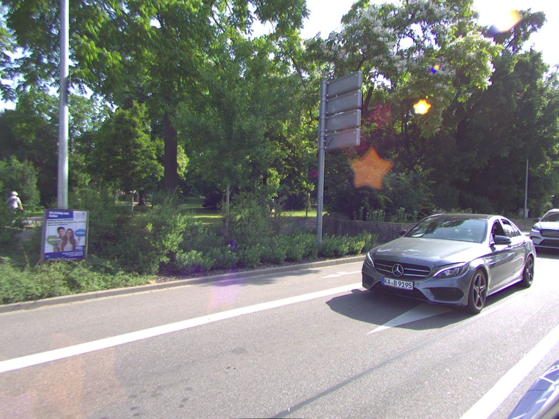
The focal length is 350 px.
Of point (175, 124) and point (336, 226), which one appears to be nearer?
point (175, 124)

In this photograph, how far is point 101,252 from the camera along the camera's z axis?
713cm

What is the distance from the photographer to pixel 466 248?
17.9 ft

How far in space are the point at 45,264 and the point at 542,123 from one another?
77.9 feet

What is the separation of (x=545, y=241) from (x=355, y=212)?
6678 mm

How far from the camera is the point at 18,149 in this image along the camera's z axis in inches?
1279

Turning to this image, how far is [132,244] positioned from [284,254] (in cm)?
353

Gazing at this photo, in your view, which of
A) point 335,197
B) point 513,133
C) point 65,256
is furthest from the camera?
point 513,133

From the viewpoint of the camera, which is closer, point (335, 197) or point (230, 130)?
point (230, 130)

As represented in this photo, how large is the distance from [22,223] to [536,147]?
87.5 feet

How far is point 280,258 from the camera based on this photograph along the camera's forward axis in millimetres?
8583

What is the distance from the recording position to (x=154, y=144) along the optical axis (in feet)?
89.6

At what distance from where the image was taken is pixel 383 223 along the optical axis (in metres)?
13.7

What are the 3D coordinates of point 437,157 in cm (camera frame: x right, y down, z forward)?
(912, -291, 2021)

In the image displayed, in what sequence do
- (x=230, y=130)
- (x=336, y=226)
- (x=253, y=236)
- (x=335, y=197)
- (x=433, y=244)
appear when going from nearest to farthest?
(x=433, y=244) → (x=253, y=236) → (x=230, y=130) → (x=336, y=226) → (x=335, y=197)

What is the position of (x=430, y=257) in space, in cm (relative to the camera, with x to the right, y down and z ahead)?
(224, 68, 521)

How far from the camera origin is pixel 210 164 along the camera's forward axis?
1123cm

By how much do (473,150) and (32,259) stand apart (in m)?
21.6

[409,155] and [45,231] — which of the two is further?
[409,155]

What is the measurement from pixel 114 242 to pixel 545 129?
22488mm

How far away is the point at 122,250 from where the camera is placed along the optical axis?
23.6 feet

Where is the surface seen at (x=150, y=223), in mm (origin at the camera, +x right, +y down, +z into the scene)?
(-2623, 283, 6980)

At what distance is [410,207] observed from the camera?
1595 cm
